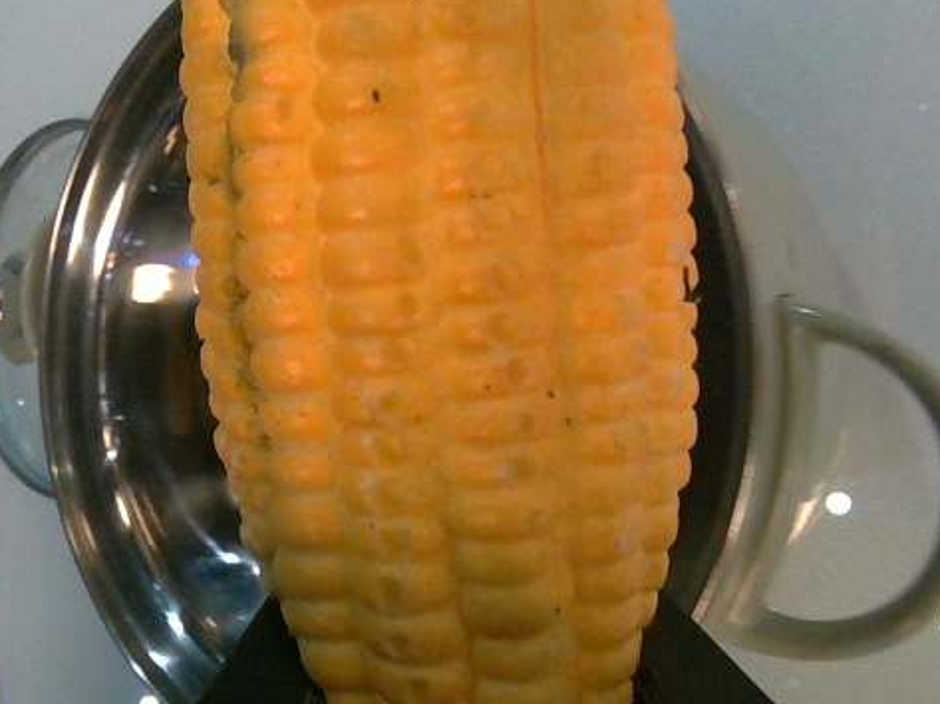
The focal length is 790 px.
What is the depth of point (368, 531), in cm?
6.5
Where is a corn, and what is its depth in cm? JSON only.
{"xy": [442, 227], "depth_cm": 6.3}
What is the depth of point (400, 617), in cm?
6.5
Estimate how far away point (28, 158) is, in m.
0.52
